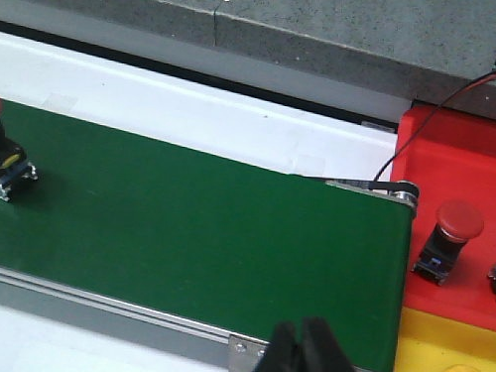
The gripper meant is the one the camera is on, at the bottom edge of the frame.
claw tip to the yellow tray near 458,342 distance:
0.31 m
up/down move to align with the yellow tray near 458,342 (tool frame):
0.16 m down
